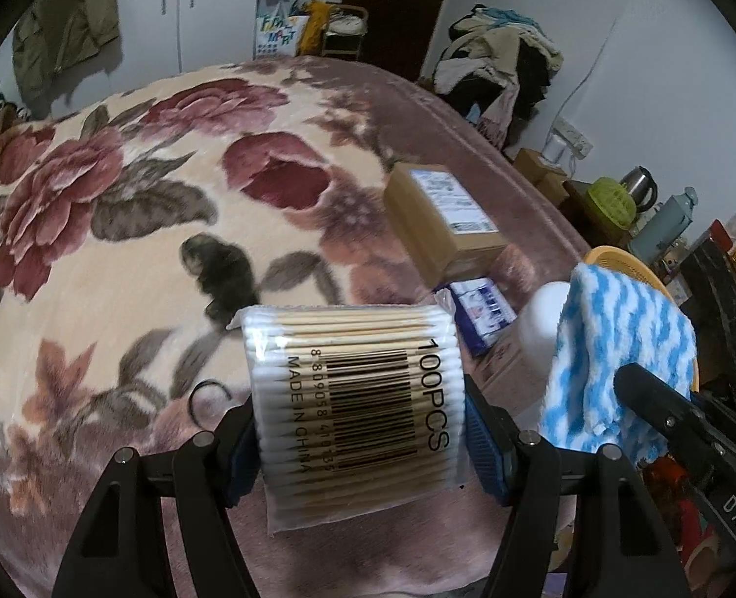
The distance between the camera and the small purple packet at x=479, y=312 comes out to thirty-four centimetres.
The distance between the camera and the surface at x=489, y=297 comes out to thirty-six centimetres.
The distance between the camera and the surface at x=263, y=83 comes out to sixty-six centimetres.
The distance between the camera and the floral blanket at x=126, y=210 comes out to thirty-seven centimetres.
The distance between the camera and the surface at x=278, y=76 comes out to seventy-one centimetres.
The distance between the camera and the surface at x=448, y=436 comes out to nine centimetres.
The segment joining the small purple packet at x=479, y=312 and the surface at x=278, y=76 has a length of eighty-eight centimetres.
Measured in 3D, the distance from the floral blanket at x=126, y=210 to the surface at x=553, y=319 is fifty-nine centimetres.
